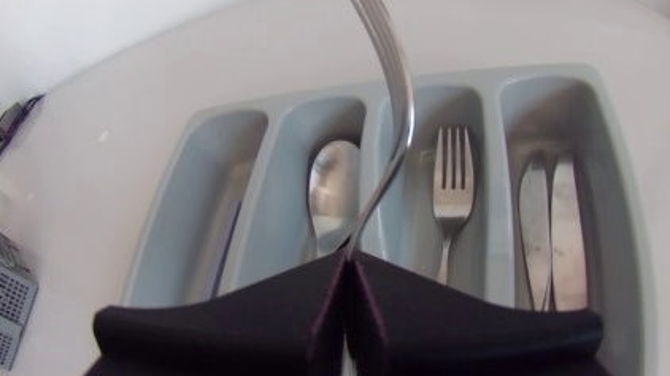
Which is closer to where the photo was taken from, the surface at <458, 202> or the surface at <115, 214>?
Answer: The surface at <458, 202>.
Which one is deeper in the image, the surface at <550, 127> or the surface at <634, 299>?
Answer: The surface at <550, 127>.
The surface at <569, 45> is how far from the camera, in inches? Round it.
Answer: Around 10 inches.
How far away does the surface at <138, 200> sit from the point where this was shot, in inches? Round it.
Answer: Around 13 inches.
i need the depth for the surface at <467, 78>
(in inches) Round it.
Answer: Around 7 inches.
Could you work out the distance between the surface at <467, 78> and the surface at <569, 45>, in inches? Round it.
Answer: Around 6 inches.
